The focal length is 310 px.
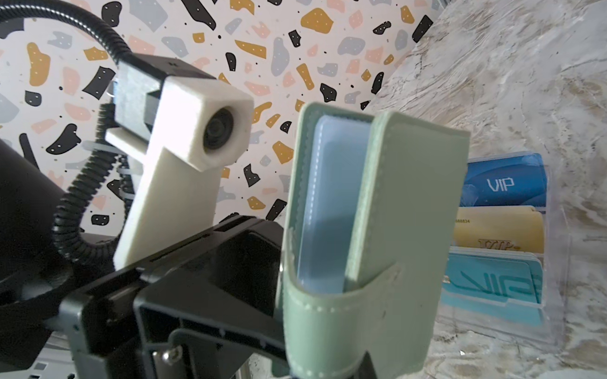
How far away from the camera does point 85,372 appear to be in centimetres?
13.1

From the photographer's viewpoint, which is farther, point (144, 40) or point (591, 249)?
point (144, 40)

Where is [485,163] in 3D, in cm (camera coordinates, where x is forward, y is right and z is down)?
(24.3, 15.5, -2.0)

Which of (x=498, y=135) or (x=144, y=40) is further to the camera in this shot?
(x=144, y=40)

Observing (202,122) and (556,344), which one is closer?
(202,122)

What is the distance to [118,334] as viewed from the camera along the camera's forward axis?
13.6 centimetres

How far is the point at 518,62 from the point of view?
0.37 metres

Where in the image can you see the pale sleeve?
[331, 203]

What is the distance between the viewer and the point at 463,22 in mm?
516

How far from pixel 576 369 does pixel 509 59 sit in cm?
36.0

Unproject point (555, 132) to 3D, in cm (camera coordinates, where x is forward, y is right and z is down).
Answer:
(28.8, 26.2, -5.6)

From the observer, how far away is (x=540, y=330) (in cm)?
21.4

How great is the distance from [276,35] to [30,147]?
441 millimetres

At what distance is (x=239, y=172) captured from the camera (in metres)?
0.68

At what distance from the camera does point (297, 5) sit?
59.1cm

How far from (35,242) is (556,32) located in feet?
1.72

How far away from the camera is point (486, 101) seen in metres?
0.38

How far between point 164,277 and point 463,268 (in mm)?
221
